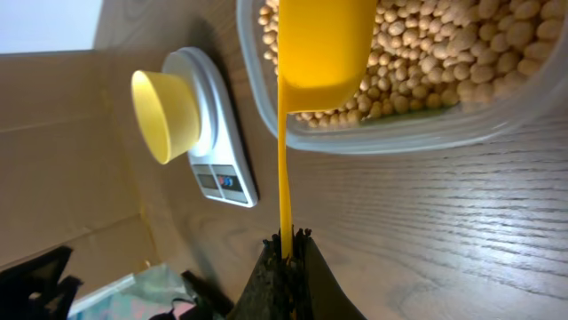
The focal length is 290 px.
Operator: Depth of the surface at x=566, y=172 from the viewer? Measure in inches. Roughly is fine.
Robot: 5 in
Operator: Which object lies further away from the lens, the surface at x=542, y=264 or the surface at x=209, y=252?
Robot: The surface at x=209, y=252
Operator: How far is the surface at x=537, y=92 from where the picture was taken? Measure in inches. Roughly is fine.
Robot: 3 in
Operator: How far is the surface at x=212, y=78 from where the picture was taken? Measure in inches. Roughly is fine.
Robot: 13 in
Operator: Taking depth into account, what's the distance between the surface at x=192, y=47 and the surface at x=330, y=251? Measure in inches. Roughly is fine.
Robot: 12 in
